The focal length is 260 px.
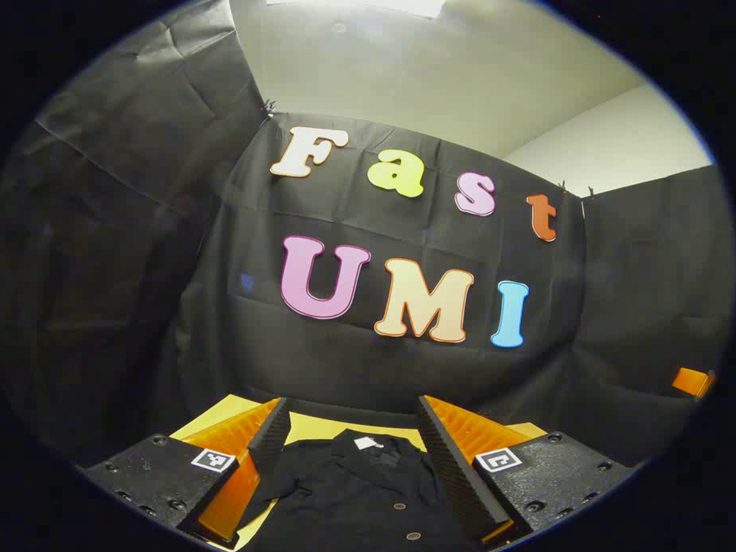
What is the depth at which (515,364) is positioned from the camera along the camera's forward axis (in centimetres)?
79.8

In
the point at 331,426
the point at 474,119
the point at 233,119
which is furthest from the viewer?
the point at 474,119

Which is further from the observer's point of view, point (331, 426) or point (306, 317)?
point (306, 317)

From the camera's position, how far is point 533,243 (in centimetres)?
87.6

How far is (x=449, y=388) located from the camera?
0.786 meters

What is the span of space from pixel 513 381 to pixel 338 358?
0.688 m

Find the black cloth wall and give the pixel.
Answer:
[126,251]

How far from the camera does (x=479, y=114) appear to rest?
1.619 metres

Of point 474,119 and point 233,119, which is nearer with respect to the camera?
point 233,119

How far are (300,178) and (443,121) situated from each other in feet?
5.526

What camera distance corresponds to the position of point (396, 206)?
88.2 centimetres

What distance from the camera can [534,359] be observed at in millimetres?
795

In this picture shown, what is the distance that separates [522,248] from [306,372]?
96.5 cm

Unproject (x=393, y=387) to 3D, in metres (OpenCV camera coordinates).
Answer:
(0.089, 0.429, 0.782)

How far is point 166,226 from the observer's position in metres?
0.564

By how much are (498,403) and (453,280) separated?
23.71 inches

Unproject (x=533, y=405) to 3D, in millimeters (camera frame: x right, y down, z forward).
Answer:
(692, 600, 751)

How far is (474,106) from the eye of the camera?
153.4 centimetres

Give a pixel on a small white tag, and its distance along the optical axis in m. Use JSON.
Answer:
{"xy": [366, 443], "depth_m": 0.485}
